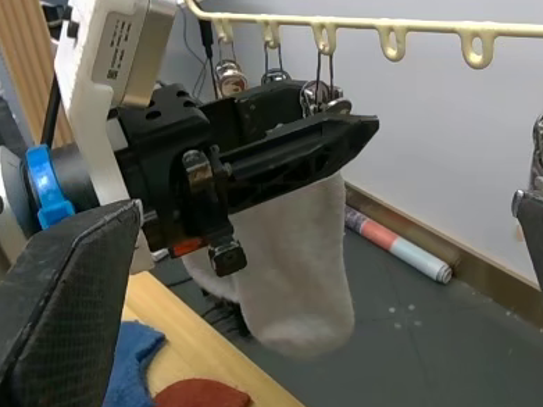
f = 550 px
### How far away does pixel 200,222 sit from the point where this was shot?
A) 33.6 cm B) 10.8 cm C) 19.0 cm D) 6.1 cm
C

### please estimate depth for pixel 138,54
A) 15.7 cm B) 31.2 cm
A

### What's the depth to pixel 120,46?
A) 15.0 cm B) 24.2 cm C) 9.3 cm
A

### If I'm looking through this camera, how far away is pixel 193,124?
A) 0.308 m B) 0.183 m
B

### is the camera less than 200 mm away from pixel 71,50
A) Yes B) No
A

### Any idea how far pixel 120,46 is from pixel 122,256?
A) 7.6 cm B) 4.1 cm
A

